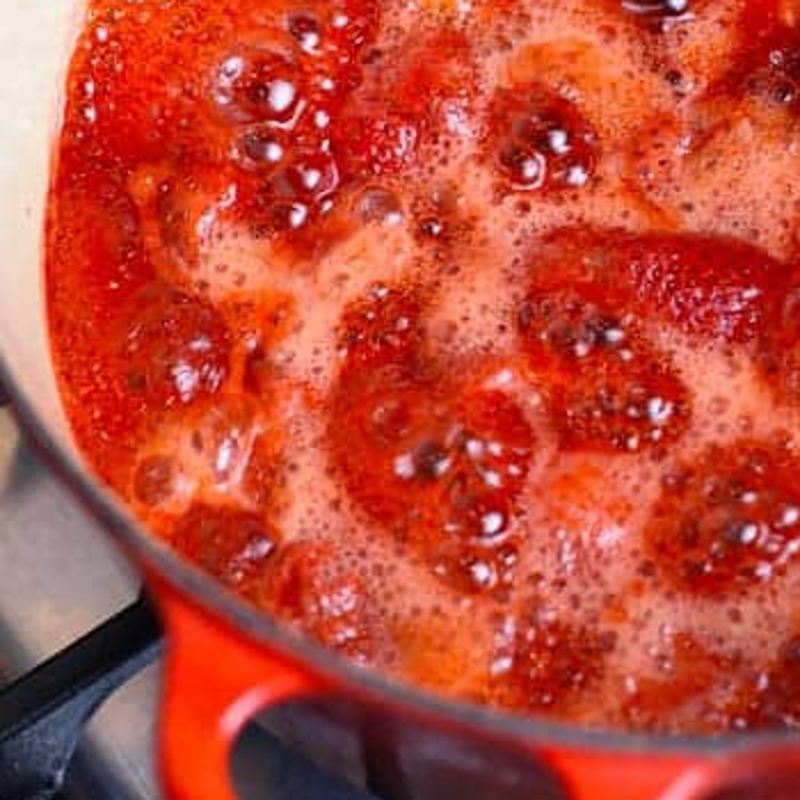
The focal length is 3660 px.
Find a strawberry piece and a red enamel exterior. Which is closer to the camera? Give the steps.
Strawberry piece: pixel (668, 277), depth: about 68.6 cm
Red enamel exterior: pixel (609, 766), depth: about 54.2 cm
Depths: 54.2 < 68.6
Closer: red enamel exterior
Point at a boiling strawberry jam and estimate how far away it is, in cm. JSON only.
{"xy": [680, 254], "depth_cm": 69.0}
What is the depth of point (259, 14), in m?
0.729
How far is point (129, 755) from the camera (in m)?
0.671
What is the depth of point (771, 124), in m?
0.717
